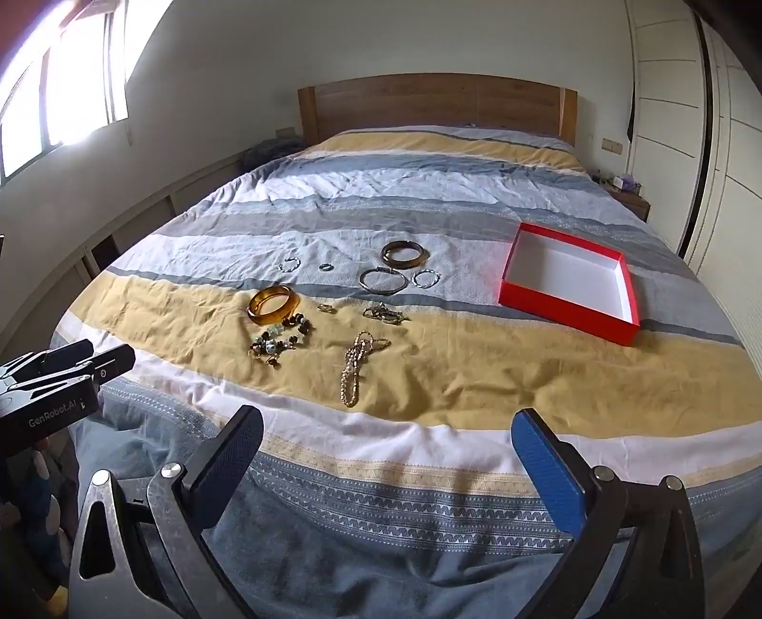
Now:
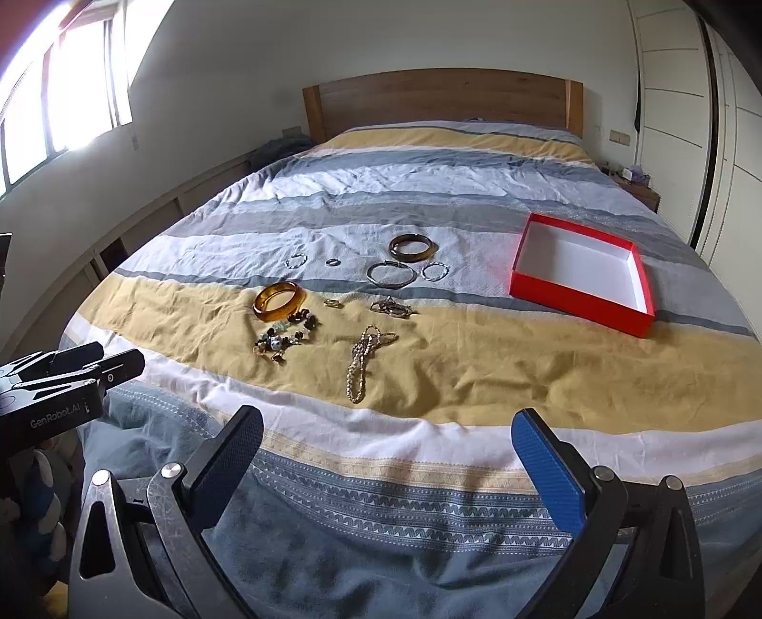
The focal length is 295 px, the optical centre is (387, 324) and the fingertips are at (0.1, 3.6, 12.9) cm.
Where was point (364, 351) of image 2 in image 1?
[357, 356]
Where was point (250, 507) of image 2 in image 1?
[249, 509]
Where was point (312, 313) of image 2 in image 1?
[306, 317]
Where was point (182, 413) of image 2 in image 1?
[179, 414]
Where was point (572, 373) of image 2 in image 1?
[558, 379]
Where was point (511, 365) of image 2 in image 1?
[499, 371]
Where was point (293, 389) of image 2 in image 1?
[288, 392]
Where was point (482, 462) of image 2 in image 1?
[470, 465]
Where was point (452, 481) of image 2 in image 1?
[443, 483]
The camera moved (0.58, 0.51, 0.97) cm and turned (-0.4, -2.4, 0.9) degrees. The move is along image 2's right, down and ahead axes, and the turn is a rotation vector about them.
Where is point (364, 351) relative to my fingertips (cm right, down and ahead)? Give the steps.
In image 1: (357, 356)
Lens distortion: small
Without the rotation = (357, 356) rotated by (0.4, 2.4, -0.9) degrees = (370, 354)
Shift in x = 370 - 364 = 6 px, too small to triangulate
Depth by eye ≈ 31.3 cm
Right of the camera = (x - centre x) · depth / focal length = (364 - 387) · 31.3 / 295 = -2.4 cm
Down from the camera = (y - centre y) · depth / focal length = (351 - 324) · 31.3 / 295 = 2.9 cm
Offset = (right, down, depth) - fingertips = (-2.4, 2.9, 31.3) - (0.1, 3.6, 12.9) = (-2.5, -0.7, 18.4) cm
Would the fingertips close on that exact spot? no
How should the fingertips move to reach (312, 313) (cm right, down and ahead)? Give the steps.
In image 1: (306, 317)
Lens distortion: small
Without the rotation = (306, 317) rotated by (0.4, 2.4, -0.9) degrees = (319, 316)
Shift in x = 319 - 312 = 7 px, too small to triangulate
Depth by eye ≈ 36.7 cm
Right of the camera ≈ -9.6 cm
Down from the camera ≈ -1.5 cm
Offset = (right, down, depth) - fingertips = (-9.6, -1.5, 36.7) - (0.1, 3.6, 12.9) = (-9.7, -5.1, 23.8) cm
Would the fingertips close on that exact spot? no
